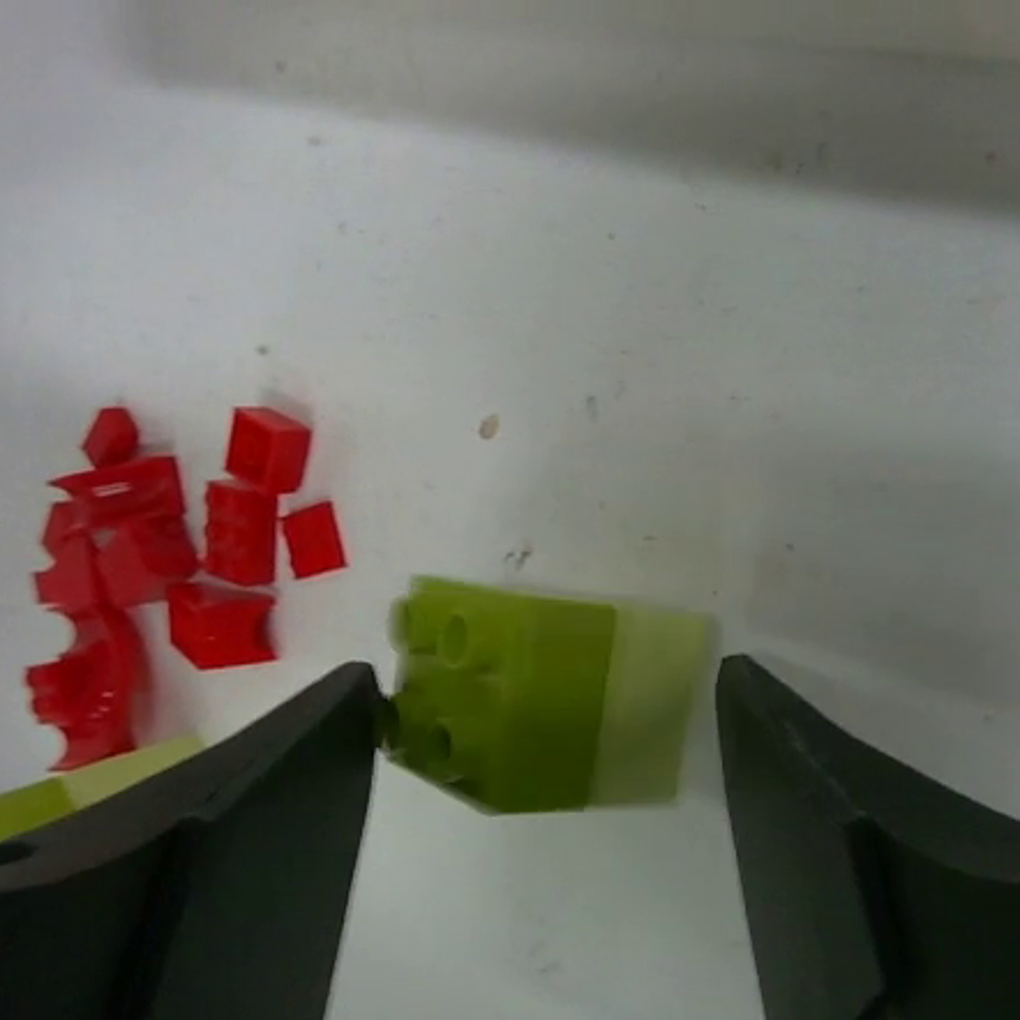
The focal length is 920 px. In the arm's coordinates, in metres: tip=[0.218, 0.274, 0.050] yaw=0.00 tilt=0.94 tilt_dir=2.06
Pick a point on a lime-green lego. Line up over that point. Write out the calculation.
Lime-green lego: pixel (536, 702)
Going straight down, the gripper lands at: (546, 678)
Offset right in the picture ≈ 0.010 m
Offset up in the picture ≈ 0.001 m
Picture right, in the arm's axes = (cos(yaw), sin(yaw)) = (cos(0.00), sin(0.00)) = (1.000, 0.000)
Picture up, in the arm's axes = (-sin(yaw), cos(yaw)) = (0.000, 1.000)
Move = offset right × picture right + offset up × picture up = 0.010 × (1.000, 0.000) + 0.001 × (0.000, 1.000) = (0.010, 0.001) m
Goal = tip + move = (0.218, 0.274) + (0.010, 0.001) = (0.228, 0.275) m
Distance to move = √(0.010² + 0.001²) = 0.010 m
Lined up before the move (within 0.02 m)? 0.010 < 0.02, so yes
